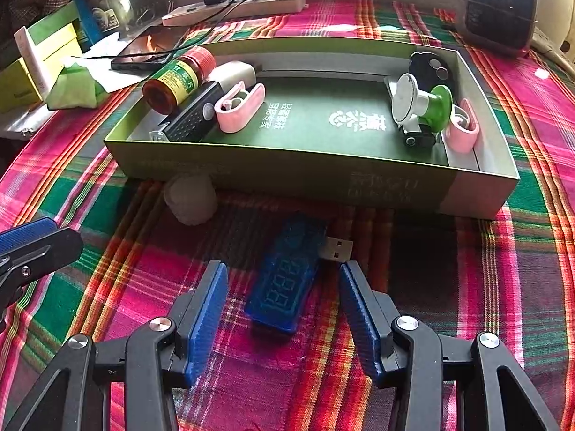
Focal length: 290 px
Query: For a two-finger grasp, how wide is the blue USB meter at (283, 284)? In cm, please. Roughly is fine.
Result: 2 centimeters.
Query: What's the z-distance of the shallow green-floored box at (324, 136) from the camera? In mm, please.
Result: 185 millimeters.
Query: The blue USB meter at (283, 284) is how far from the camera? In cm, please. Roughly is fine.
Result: 11 centimeters.
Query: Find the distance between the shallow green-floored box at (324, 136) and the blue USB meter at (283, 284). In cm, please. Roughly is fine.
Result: 11 centimeters.
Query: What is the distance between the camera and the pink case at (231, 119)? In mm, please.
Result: 190 millimeters.
